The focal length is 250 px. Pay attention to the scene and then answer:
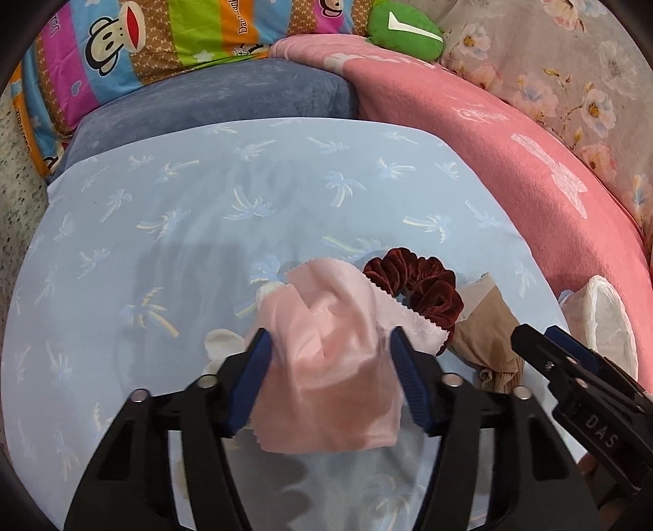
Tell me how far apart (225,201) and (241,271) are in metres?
0.08

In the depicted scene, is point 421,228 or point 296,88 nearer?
point 421,228

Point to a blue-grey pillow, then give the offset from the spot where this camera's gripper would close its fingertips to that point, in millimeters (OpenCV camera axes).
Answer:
(220,97), offset (-223, -373, 251)

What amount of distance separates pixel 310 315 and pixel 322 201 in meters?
0.13

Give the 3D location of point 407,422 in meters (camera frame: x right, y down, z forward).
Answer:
(0.047, 0.097, 0.131)

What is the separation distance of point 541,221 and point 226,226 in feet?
1.50

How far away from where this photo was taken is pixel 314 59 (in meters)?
0.54

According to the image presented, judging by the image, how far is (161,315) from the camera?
0.14 meters

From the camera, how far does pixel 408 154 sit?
0.979ft

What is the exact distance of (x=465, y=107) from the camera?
0.37 metres

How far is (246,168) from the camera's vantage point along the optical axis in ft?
0.77

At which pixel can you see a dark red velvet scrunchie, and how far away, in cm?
(412, 281), 16.6 cm

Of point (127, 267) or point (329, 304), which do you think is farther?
point (127, 267)

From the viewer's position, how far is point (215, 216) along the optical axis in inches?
7.74

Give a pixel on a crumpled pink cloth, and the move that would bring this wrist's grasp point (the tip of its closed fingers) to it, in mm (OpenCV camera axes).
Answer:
[326, 367], offset (-2, 9, -26)

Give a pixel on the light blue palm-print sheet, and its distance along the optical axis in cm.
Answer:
(163, 213), 19.3 cm

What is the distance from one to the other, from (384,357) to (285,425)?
2.19 inches

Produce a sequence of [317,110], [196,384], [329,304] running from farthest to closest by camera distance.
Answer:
1. [317,110]
2. [329,304]
3. [196,384]

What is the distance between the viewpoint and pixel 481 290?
16.0 centimetres

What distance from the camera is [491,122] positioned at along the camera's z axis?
36.5 cm

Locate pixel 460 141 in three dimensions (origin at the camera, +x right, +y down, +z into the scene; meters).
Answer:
(0.233, -0.230, 0.374)
